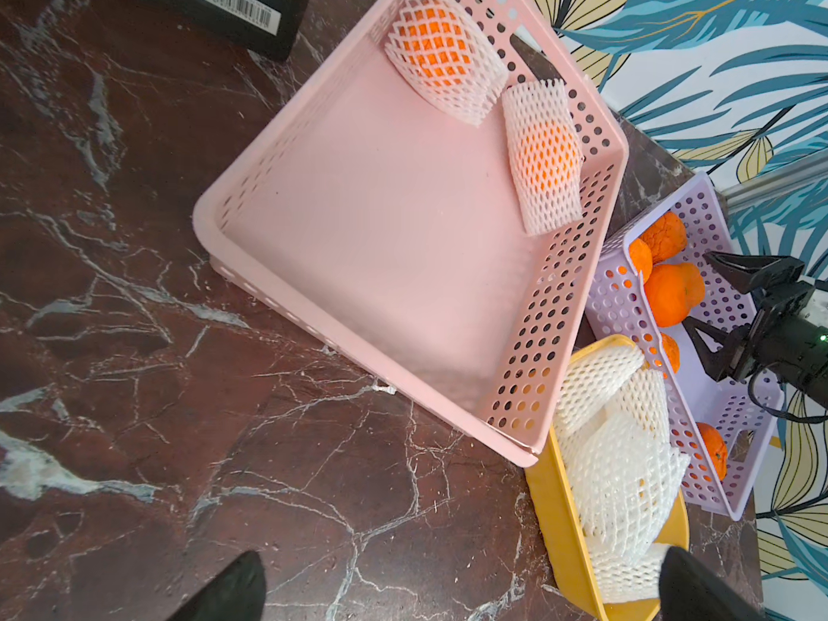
Q1. How far is the yellow tray at x=623, y=618 from me, looking through this camera?
A1. 36.5 centimeters.

Q2. Align with the yellow tray at x=623, y=618: left or right?
A2. Right.

Q3. What is the distance between the camera and the pink basket at x=357, y=219?
A3. 32.2 centimeters.

Q4. Need to align with the pink basket at x=357, y=219: what's my horizontal and vertical correction?
A4. Left: 8.3 centimeters, up: 2.3 centimeters.

